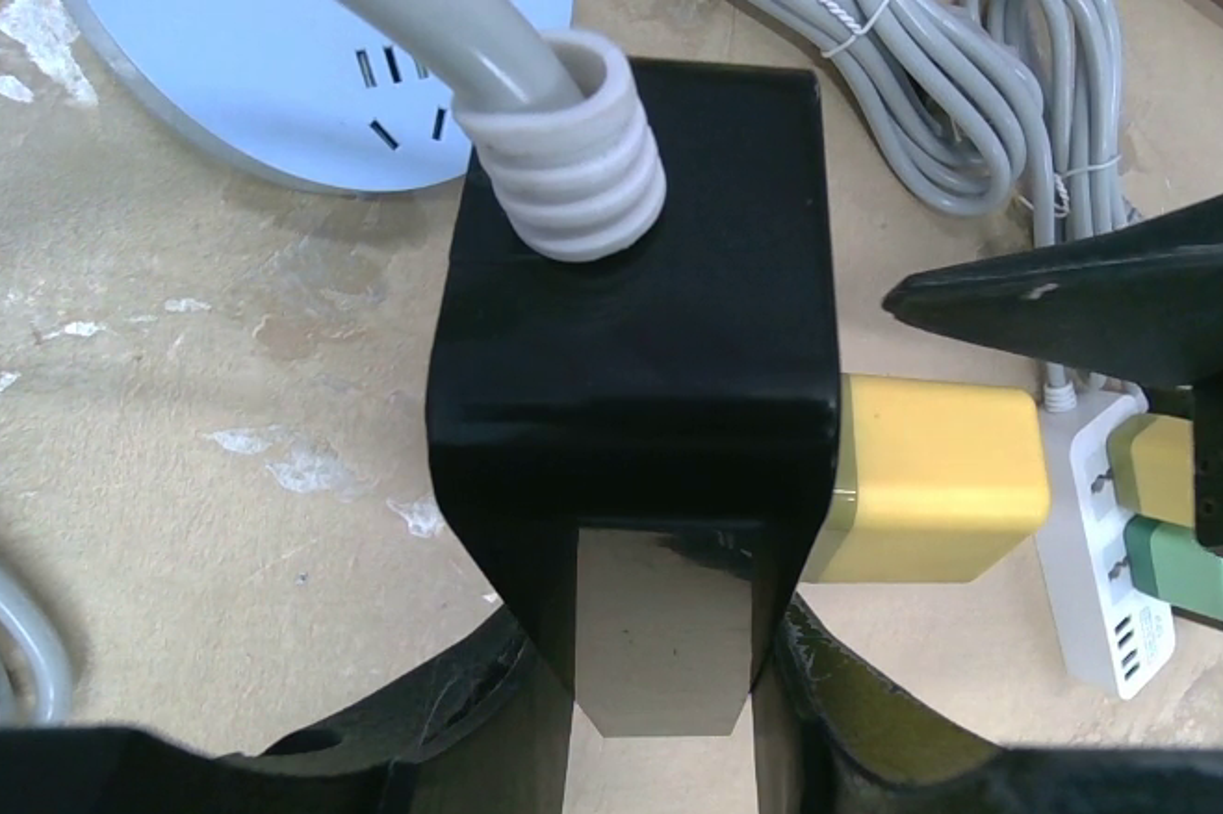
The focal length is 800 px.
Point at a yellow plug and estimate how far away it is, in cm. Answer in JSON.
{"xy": [939, 490], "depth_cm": 12.2}
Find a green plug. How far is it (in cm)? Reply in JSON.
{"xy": [1184, 575], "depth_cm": 35.0}
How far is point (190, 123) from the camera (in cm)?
16.5
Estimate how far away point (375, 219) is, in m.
0.215
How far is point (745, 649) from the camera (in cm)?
10.4
